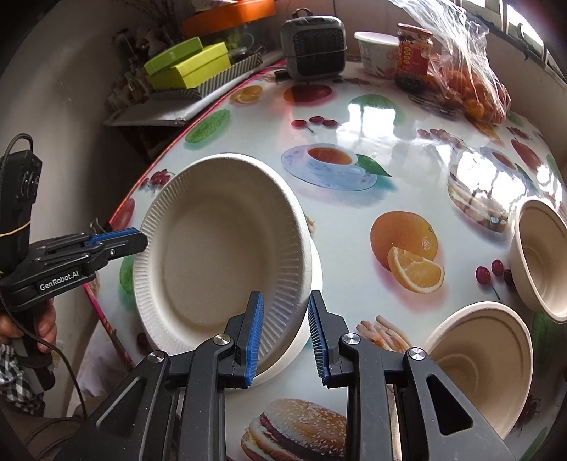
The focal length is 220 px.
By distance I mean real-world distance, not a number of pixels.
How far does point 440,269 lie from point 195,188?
8.44 inches

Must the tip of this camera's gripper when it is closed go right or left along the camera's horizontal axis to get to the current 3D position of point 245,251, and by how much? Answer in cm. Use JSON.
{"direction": "left", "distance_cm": 2.6}

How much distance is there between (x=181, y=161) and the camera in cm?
28.7

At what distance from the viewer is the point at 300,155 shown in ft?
0.78

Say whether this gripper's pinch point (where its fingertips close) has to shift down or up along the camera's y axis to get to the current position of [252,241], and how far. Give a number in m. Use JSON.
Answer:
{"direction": "up", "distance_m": 0.036}

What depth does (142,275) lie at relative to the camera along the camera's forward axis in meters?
0.16

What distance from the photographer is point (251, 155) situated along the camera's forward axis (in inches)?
10.08

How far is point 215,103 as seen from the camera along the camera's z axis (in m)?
0.36

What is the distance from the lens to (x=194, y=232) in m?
0.16

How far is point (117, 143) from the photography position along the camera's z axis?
0.75 meters

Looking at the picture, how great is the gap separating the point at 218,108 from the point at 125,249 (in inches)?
12.35

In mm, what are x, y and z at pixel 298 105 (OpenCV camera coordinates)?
(25, -210, 293)

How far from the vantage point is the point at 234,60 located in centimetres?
42.9

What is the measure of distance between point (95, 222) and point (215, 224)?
0.30 meters

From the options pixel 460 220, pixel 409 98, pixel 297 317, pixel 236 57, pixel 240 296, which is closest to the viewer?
pixel 297 317

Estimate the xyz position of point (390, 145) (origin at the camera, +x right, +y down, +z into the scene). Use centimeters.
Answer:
(12.9, -11.4, 22.2)

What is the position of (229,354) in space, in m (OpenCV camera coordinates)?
(-0.020, 0.043, 0.073)

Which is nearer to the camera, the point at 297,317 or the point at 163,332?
the point at 297,317

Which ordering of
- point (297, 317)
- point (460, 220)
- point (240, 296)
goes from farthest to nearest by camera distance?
point (460, 220), point (240, 296), point (297, 317)

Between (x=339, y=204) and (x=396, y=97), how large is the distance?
0.844 ft

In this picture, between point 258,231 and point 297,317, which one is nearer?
point 297,317

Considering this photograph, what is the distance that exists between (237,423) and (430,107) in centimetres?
47.9

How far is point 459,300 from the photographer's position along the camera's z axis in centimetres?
13.6

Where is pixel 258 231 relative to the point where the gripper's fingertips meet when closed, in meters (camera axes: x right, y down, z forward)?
(-0.017, -0.043, 0.014)

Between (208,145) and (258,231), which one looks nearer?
(258,231)

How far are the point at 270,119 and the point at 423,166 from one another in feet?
0.72

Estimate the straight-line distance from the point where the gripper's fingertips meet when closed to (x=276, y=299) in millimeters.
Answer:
7
